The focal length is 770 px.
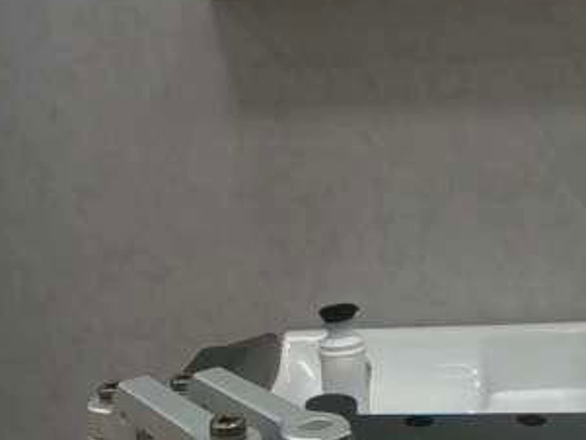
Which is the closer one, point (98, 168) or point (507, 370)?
point (507, 370)

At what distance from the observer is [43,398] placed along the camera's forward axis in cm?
92.3

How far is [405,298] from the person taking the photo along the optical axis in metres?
0.835

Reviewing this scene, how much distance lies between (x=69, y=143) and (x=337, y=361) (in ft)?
1.414

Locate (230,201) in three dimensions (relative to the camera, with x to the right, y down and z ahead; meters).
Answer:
(-0.064, -0.021, 0.853)

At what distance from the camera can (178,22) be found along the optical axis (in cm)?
83.6

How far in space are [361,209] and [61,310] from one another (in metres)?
0.353

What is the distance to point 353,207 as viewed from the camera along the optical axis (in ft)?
2.723

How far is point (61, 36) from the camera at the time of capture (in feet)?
2.826

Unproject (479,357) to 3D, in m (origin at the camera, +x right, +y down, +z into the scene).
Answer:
(0.198, 0.145, 0.794)

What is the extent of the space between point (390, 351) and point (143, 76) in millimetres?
397

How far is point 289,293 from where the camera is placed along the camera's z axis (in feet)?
2.810

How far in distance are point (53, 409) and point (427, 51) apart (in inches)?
22.79

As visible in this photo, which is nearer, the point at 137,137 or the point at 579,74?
the point at 579,74

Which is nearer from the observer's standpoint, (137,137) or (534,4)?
(534,4)

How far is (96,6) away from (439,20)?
369 mm

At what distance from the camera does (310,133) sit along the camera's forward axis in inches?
32.54

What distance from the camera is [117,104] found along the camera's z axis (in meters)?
0.860

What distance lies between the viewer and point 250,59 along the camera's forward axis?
827 mm

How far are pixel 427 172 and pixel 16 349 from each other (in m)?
0.500

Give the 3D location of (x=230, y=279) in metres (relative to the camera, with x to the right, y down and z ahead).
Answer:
(-0.065, 0.064, 0.866)
